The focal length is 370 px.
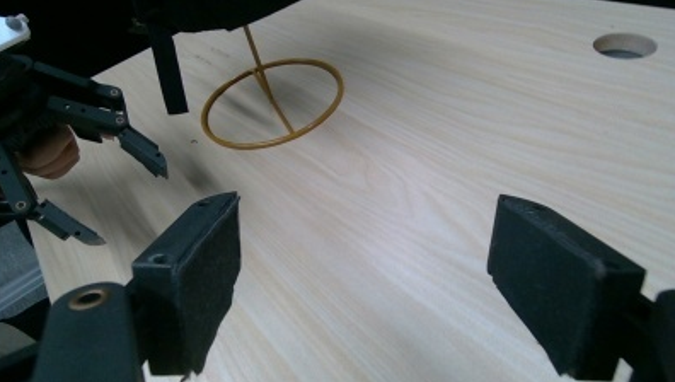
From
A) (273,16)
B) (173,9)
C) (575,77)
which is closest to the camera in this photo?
(173,9)

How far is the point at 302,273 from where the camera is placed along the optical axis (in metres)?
0.253

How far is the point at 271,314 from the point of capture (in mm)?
237

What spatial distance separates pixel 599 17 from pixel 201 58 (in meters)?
0.479

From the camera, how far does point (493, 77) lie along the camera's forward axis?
1.164 ft

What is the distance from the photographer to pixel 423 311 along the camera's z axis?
0.221 metres

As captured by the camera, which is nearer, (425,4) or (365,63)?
(365,63)

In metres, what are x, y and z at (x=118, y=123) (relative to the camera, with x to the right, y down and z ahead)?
(-0.154, -0.047, 0.255)

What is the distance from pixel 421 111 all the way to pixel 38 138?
31.1cm

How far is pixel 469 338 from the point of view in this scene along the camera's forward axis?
20.6 centimetres

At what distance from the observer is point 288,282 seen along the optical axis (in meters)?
0.250

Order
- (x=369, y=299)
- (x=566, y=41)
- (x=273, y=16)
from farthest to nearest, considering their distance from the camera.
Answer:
(x=273, y=16), (x=566, y=41), (x=369, y=299)

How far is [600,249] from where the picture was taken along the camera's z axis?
0.071m

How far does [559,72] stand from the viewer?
342mm

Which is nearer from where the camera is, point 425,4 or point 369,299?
point 369,299

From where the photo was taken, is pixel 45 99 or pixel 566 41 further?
pixel 566 41

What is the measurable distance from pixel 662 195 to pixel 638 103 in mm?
97

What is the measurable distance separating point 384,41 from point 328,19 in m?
0.119

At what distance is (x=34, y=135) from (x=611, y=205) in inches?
15.85

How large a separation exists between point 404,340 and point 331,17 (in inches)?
17.86

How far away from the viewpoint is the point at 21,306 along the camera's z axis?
3.548 feet

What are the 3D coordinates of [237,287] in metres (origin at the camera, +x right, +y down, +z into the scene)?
(-0.069, 0.066, 0.255)

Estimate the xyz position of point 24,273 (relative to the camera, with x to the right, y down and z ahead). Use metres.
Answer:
(-1.012, 0.268, 1.167)
